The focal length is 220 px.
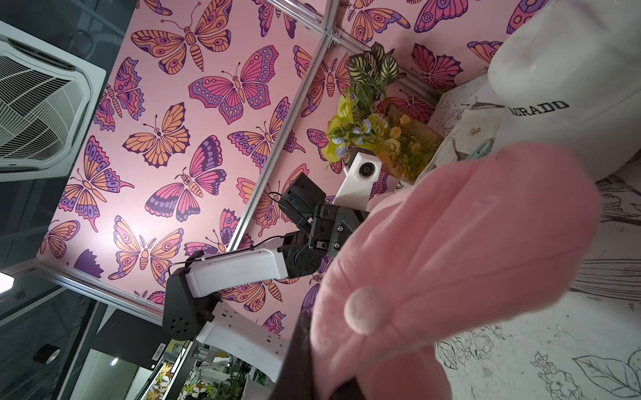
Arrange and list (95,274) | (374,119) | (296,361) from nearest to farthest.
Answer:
(296,361)
(374,119)
(95,274)

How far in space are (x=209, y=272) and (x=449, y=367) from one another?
403 mm

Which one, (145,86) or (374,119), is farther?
(145,86)

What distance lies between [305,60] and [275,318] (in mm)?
833

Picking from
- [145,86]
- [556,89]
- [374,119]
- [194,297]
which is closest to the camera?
[556,89]

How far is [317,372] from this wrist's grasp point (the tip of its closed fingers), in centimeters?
3.1

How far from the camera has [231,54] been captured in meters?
0.700

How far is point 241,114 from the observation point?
0.723 meters

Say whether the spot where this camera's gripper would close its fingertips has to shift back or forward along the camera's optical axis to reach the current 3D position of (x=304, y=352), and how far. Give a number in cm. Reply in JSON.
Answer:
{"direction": "back", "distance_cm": 2.5}

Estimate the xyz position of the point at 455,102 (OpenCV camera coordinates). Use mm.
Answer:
(368, -227, 586)

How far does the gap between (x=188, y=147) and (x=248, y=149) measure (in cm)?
19.1

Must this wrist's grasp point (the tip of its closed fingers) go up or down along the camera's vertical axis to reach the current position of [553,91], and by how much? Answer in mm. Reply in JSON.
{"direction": "up", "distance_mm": 158}

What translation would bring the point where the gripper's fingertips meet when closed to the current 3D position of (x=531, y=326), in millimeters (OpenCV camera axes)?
(243, 86, 157)

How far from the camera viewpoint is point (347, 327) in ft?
0.234

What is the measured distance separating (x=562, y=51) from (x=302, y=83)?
585 mm

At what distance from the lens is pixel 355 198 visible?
31.7 centimetres

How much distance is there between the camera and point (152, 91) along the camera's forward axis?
699 mm

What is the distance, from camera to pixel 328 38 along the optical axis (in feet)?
2.239

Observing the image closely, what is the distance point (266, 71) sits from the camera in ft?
2.335

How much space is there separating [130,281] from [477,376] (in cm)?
95.8

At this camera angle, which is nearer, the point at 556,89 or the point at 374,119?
the point at 556,89

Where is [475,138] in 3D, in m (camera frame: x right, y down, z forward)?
(0.325, -0.108, 0.453)

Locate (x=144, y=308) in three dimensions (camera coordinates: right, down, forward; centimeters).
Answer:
(-56.4, 34.5, 74.3)

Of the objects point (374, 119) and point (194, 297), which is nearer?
point (194, 297)

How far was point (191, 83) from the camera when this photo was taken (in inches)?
27.67

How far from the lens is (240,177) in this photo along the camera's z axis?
746 millimetres

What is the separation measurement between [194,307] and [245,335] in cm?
11.2
